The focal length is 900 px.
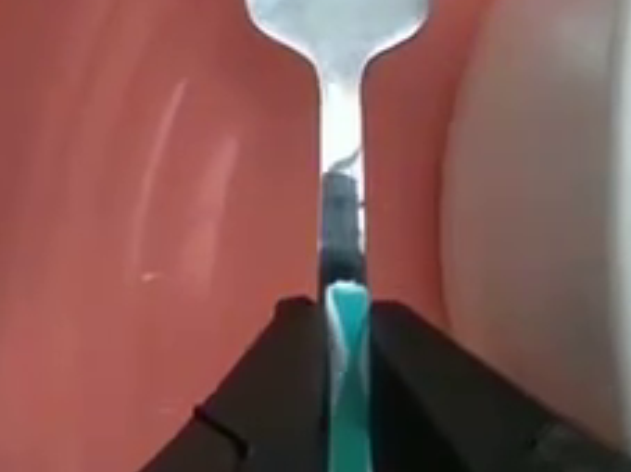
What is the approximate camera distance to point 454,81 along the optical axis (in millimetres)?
137

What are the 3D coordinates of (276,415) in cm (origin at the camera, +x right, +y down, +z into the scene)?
(-0.3, 1.5, 7.5)

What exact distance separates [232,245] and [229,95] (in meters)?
0.02

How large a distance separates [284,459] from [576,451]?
22 millimetres

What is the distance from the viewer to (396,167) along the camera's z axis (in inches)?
5.28

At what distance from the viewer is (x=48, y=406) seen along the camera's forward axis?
0.11 metres

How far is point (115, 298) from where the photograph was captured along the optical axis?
11.7 centimetres

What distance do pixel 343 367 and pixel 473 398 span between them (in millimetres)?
24

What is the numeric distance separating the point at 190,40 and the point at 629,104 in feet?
0.20

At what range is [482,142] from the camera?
11.6 cm

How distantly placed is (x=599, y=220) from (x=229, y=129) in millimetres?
59

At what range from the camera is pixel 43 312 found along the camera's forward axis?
0.359ft

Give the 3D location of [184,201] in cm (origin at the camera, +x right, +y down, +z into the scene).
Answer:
(-1.8, -0.5, 12.2)

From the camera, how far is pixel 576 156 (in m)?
0.09

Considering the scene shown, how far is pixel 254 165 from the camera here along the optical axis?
12.6cm

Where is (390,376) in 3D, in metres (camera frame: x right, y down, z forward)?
(0.007, 0.013, 0.088)

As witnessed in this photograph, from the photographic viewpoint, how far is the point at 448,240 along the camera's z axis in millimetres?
130

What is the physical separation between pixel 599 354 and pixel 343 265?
0.03m
